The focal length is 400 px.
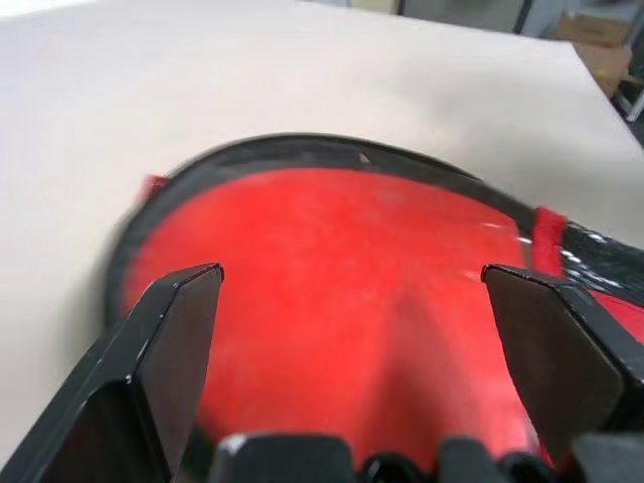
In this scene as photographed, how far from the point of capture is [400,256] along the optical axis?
0.17 m

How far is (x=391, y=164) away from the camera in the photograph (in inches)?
9.08

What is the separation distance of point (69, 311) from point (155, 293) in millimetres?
93

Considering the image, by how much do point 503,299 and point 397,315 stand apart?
0.05 m

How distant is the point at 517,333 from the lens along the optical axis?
8.7cm

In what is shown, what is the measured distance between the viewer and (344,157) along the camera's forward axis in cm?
23.0

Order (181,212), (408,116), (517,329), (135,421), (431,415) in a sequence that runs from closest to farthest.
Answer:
(135,421) < (517,329) < (431,415) < (181,212) < (408,116)

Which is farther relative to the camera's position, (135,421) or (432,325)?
(432,325)

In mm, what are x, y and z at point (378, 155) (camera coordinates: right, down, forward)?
(34, -53, 236)

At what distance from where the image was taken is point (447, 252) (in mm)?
172

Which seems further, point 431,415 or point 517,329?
point 431,415

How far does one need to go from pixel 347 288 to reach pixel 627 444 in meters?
0.11

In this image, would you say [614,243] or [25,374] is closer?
[25,374]

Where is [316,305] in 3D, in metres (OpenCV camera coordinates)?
(-0.002, 0.023, 0.148)

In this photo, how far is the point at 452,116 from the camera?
0.31m

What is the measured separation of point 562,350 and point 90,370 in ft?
0.26

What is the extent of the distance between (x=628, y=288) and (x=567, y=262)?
0.03m

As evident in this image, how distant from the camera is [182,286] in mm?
78

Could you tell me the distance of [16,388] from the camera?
0.12m

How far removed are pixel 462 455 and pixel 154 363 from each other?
48 mm

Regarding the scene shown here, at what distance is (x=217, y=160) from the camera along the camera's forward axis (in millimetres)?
211

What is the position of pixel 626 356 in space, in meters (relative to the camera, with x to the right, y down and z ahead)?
(0.048, 0.018, 0.061)

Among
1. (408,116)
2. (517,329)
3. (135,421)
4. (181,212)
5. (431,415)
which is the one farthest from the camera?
(408,116)
